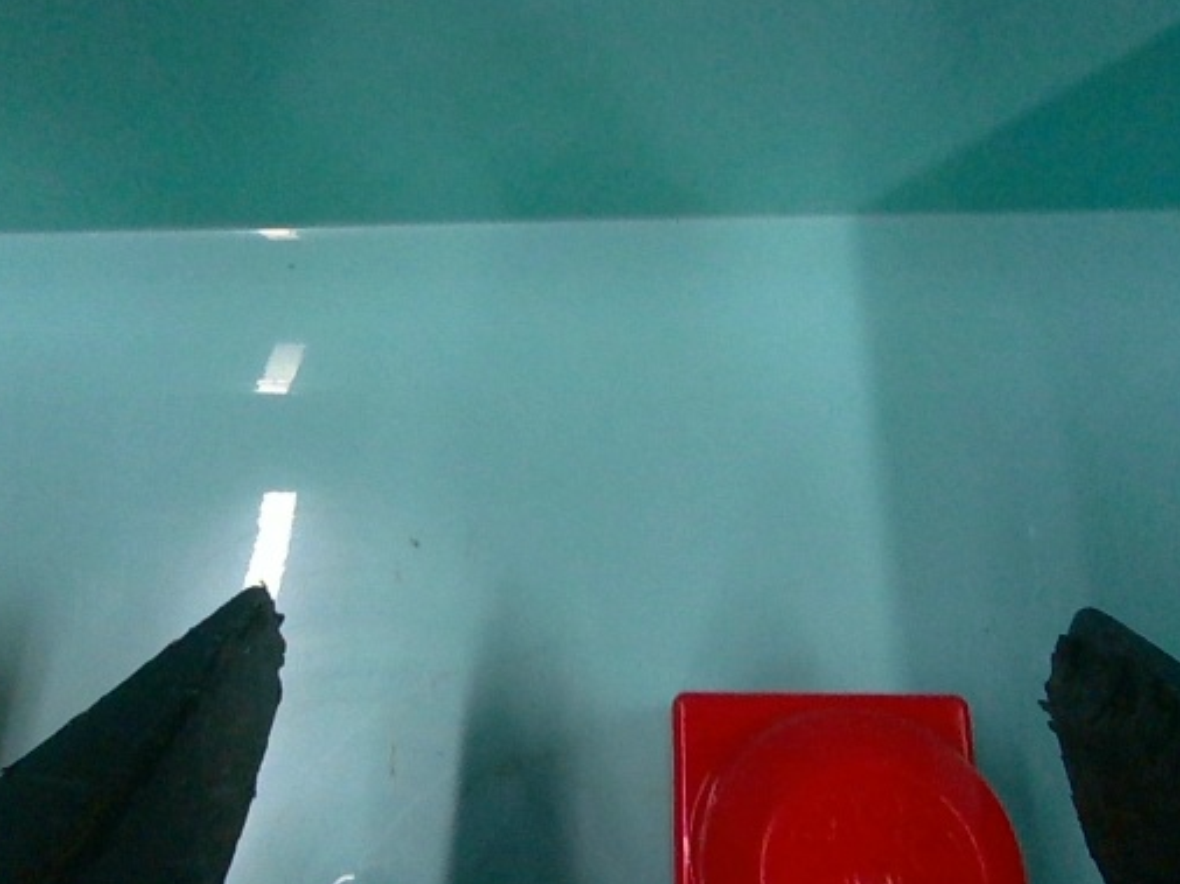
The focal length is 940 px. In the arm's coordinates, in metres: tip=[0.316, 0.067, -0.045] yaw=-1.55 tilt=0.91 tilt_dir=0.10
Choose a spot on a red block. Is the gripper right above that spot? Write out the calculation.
Red block: pixel (847, 826)
Spot straight below the gripper: (671, 669)
Gap right in the image ~ 0.016 m
Gap up in the image ~ -0.019 m
Image right, in the arm's axes = (cos(yaw), sin(yaw)) = (cos(-1.55), sin(-1.55)) = (0.021, -1.000)
Image up, in the arm's axes = (-sin(yaw), cos(yaw)) = (1.000, 0.021)
Move = gap right * image right + gap up * image up = 0.016 * (0.021, -1.000) + (-0.019) * (1.000, 0.021) = (-0.019, -0.016) m
Target = tip + move = (0.316, 0.067) + (-0.019, -0.016) = (0.297, 0.051) m
Length of the move = sqrt((-0.019)**2 + (-0.016)**2) = 0.025 m
Lined up (within 0.02 m)? 0.025 >= 0.02, so no
